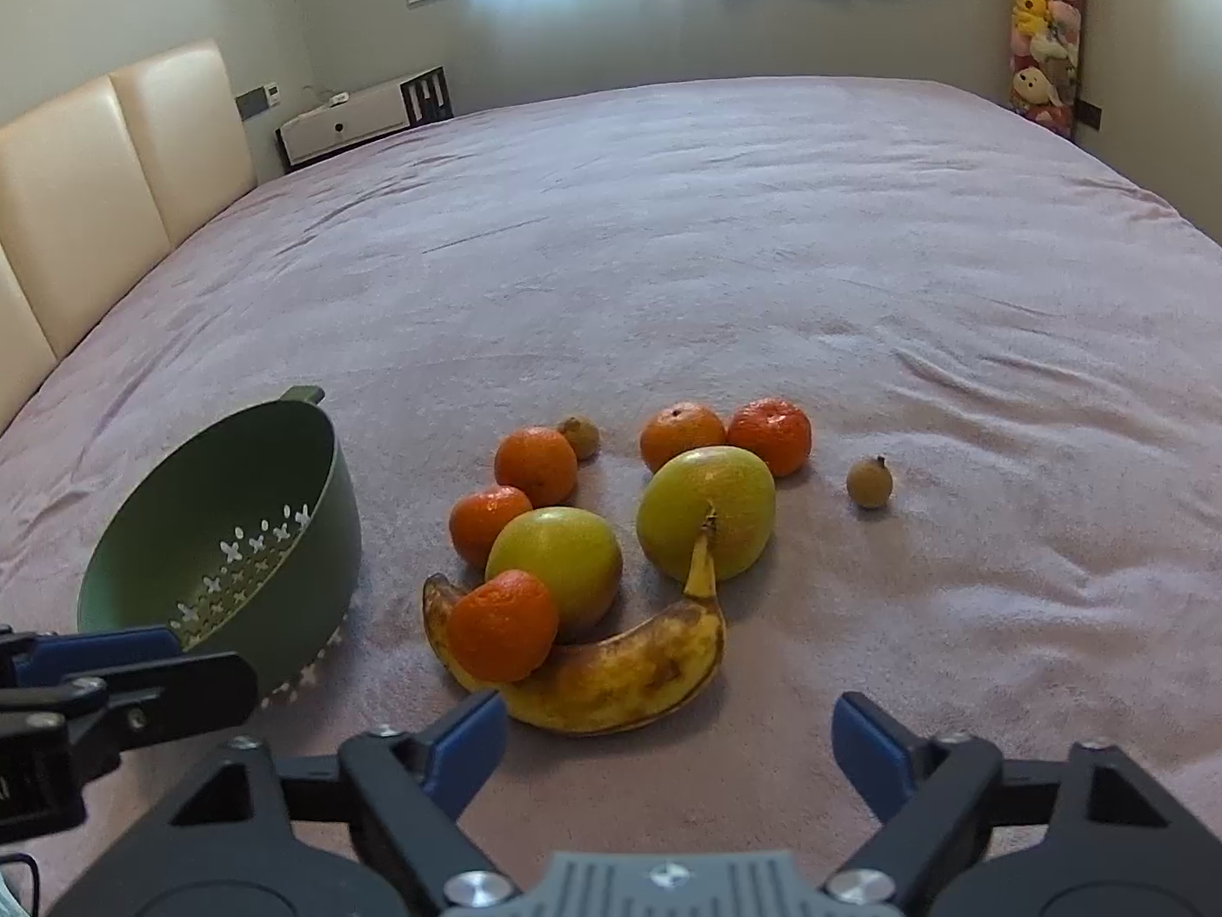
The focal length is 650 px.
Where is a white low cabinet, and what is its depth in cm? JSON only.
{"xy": [360, 122], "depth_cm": 156.6}
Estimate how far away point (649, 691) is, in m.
0.256
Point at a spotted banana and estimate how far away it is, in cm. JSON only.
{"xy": [612, 671], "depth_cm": 25.9}
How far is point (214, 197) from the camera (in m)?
1.222
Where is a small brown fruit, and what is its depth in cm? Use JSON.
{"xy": [869, 480], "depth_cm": 32.8}
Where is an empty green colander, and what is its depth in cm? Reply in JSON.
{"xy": [238, 534], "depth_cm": 38.2}
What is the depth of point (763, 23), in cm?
169.3
